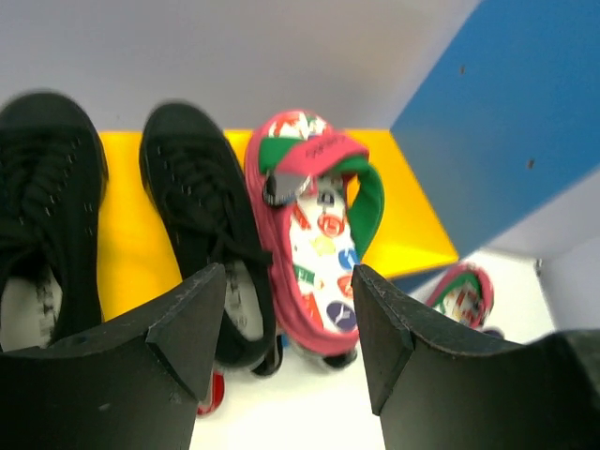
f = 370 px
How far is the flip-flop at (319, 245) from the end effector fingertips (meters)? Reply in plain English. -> The distance from the fingertips to the flip-flop at (319, 245) is 0.171m.
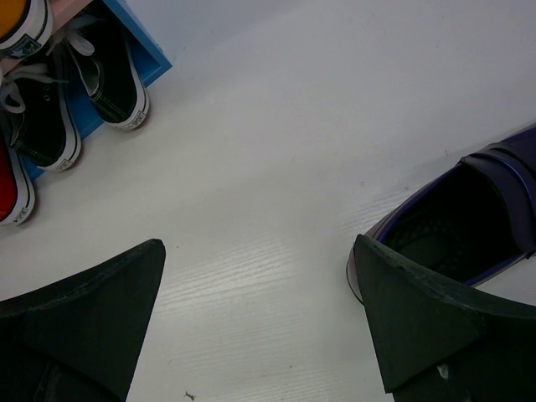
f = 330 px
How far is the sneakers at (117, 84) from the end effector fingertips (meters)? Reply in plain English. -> The distance from the fingertips to the sneakers at (117, 84) is 0.347m.
